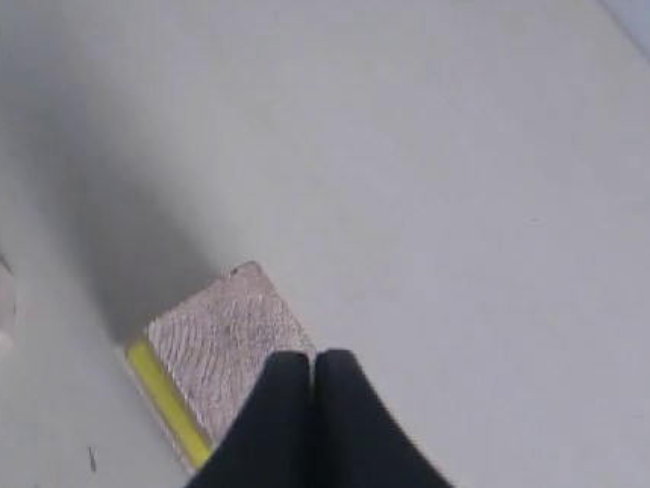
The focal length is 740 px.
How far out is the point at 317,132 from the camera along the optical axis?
0.520 meters

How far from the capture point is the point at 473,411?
47.7cm

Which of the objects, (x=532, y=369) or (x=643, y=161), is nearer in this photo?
(x=532, y=369)

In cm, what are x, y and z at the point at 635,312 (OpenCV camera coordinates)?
(20.9, 4.6, 51.6)

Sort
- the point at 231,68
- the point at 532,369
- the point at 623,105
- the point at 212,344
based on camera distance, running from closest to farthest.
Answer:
the point at 212,344, the point at 532,369, the point at 231,68, the point at 623,105

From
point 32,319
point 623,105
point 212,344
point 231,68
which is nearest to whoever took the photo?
point 212,344

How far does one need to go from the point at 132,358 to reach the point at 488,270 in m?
0.272

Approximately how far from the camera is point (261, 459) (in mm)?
84

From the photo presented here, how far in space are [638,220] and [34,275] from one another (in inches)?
16.20

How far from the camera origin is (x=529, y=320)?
502 mm

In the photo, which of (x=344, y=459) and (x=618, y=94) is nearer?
(x=344, y=459)

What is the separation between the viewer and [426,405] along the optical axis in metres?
0.474

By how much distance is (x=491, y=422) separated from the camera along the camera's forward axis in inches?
18.78

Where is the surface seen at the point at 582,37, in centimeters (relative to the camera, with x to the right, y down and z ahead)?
(20.1, -16.2, 58.4)

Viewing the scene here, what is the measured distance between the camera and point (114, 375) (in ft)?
1.483

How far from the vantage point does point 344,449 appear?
3.49 inches

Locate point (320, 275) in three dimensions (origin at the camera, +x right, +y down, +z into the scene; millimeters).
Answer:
(-3, 20, 489)

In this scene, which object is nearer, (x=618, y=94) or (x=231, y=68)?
(x=231, y=68)

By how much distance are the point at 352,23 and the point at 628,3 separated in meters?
0.213

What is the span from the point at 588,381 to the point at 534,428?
0.050 meters

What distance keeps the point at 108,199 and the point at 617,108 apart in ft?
1.241

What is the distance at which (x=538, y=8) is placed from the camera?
1.924ft
